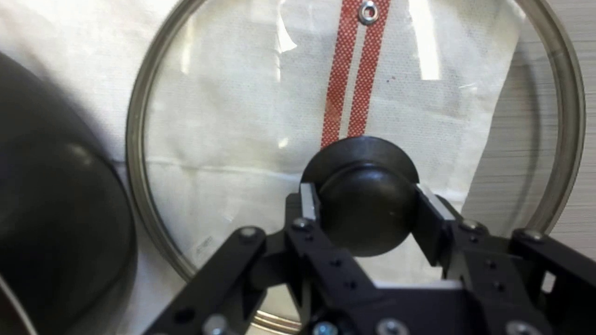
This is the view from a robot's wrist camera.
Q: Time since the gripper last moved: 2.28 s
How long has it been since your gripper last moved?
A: My gripper last moved 2.28 seconds ago.
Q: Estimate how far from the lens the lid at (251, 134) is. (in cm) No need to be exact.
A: Close to 20 centimetres.
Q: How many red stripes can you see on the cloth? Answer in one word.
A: Two
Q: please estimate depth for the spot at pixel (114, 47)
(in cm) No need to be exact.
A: The spot at pixel (114, 47) sits about 18 centimetres away.
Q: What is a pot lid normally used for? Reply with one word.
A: Covering
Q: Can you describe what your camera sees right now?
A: My black gripper is at the black knob of a clear glass lid, which lies over a whitish cloth with red stripes, and a dark rounded object sits to the left.
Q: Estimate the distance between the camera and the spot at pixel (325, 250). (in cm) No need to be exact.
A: I'd estimate 10 centimetres.
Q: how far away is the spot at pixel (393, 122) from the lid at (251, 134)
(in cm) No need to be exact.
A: They're about 8 centimetres apart.
